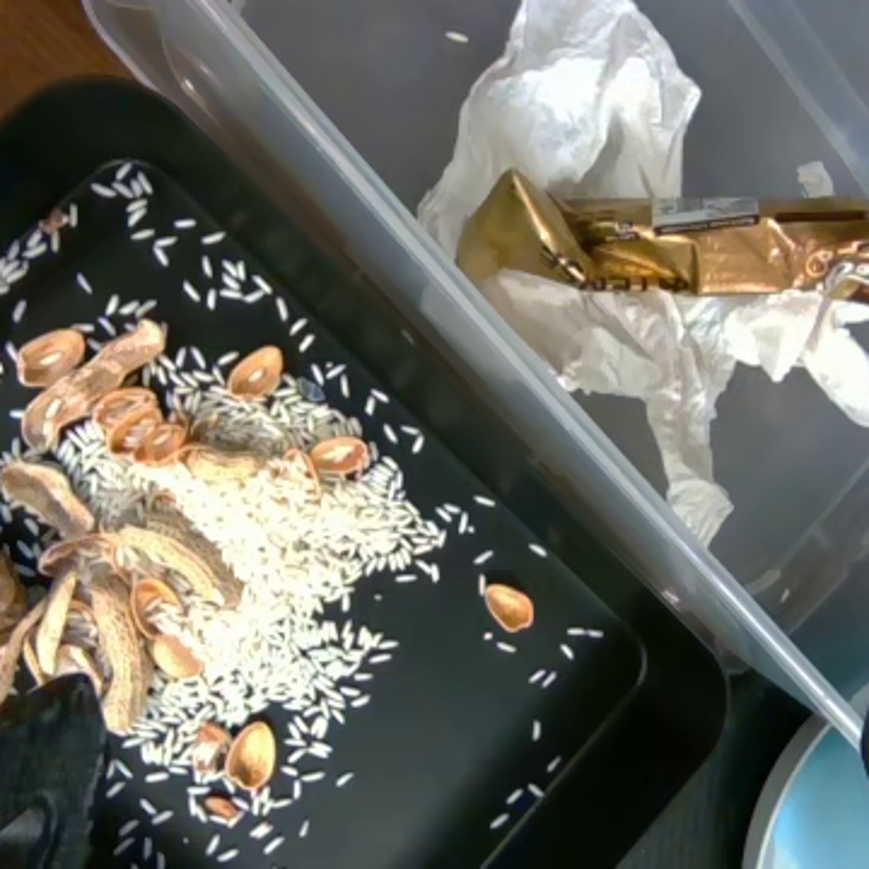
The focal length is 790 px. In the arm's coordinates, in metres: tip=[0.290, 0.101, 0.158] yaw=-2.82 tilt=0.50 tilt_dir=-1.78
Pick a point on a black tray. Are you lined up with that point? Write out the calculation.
Black tray: pixel (438, 749)
Spot straight below the gripper: (350, 523)
Gap right in the picture ≈ 0.031 m
Gap up in the picture ≈ -0.081 m
Picture right, in the arm's axes = (cos(yaw), sin(yaw)) = (cos(-2.82), sin(-2.82)) = (-0.949, -0.316)
Picture up, in the arm's axes = (-sin(yaw), cos(yaw)) = (0.316, -0.949)
Move = gap right × picture right + gap up × picture up = 0.031 × (-0.949, -0.316) + (-0.081) × (0.316, -0.949) = (-0.055, 0.067) m
Target = tip + move = (0.290, 0.101) + (-0.055, 0.067) = (0.235, 0.168) m
Length of the move = √((-0.055)² + 0.067²) = 0.087 m
Lined up (within 0.02 m)? 0.087 ≥ 0.02, so no
